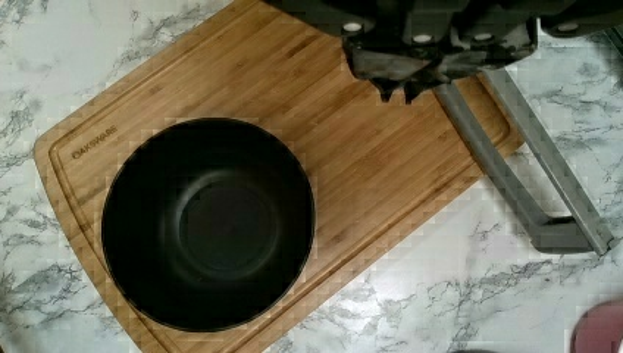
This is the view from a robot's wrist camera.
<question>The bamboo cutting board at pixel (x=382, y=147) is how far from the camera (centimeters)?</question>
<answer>It's about 43.2 cm away.</answer>
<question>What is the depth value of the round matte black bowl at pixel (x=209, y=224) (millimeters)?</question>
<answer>The depth is 422 mm.</answer>
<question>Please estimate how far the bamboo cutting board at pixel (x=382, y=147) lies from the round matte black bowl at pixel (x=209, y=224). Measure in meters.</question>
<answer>Just about 0.178 m.</answer>
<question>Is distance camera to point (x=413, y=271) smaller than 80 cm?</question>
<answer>Yes</answer>
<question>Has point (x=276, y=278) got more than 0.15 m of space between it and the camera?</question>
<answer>Yes</answer>
